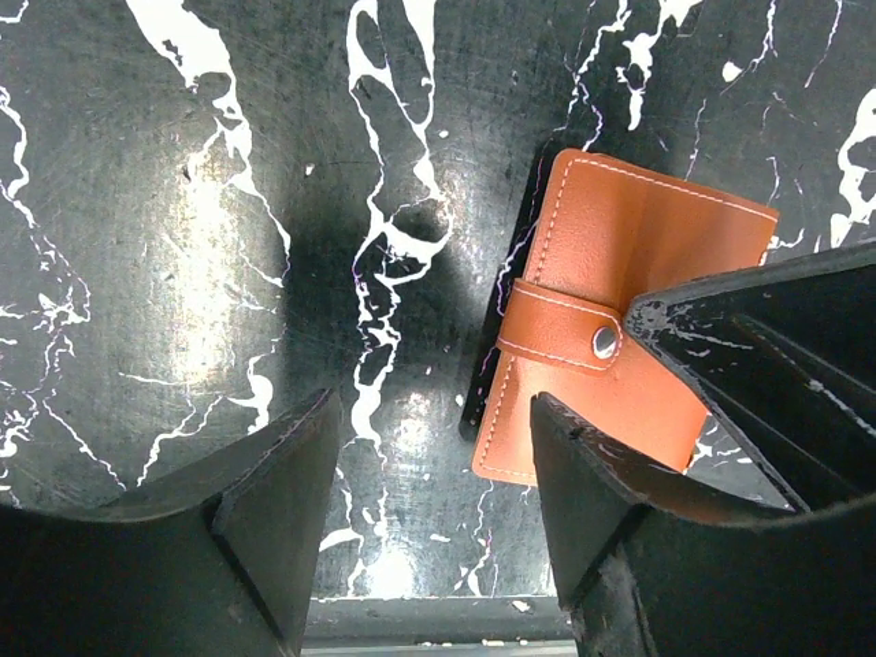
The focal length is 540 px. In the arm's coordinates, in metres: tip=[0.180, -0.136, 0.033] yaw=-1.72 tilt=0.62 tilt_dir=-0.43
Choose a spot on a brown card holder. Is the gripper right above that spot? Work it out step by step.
Brown card holder: pixel (624, 232)
Going straight down, the gripper lands at: (418, 372)
Error right in the image ≈ 0.059 m
Error up in the image ≈ 0.046 m
Image right, in the arm's axes = (cos(yaw), sin(yaw)) = (cos(-1.72), sin(-1.72)) = (-0.149, -0.989)
Image up, in the arm's axes = (-sin(yaw), cos(yaw)) = (0.989, -0.149)
Move = error right * image right + error up * image up = 0.059 * (-0.149, -0.989) + 0.046 * (0.989, -0.149) = (0.037, -0.065) m
Goal = tip + move = (0.180, -0.136) + (0.037, -0.065) = (0.217, -0.201) m
Distance to move = sqrt(0.037^2 + (-0.065)^2) = 0.075 m
Lined up (within 0.02 m)? 0.075 >= 0.02, so no
